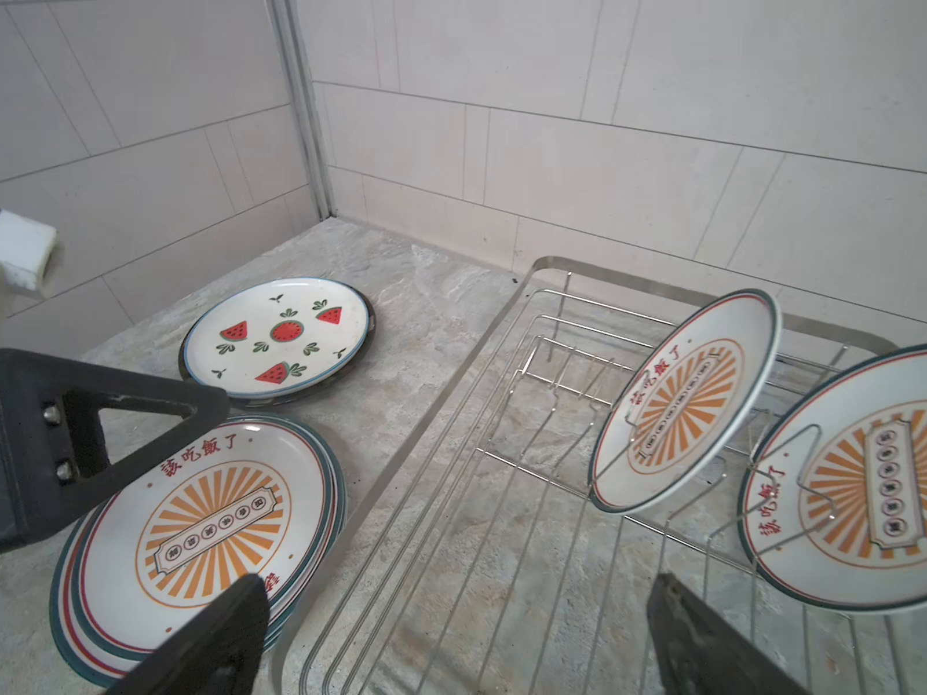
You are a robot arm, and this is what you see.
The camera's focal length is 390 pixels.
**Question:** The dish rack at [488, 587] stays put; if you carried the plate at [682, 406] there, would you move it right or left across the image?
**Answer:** Left.

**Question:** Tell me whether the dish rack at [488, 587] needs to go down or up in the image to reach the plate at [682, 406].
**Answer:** Up.

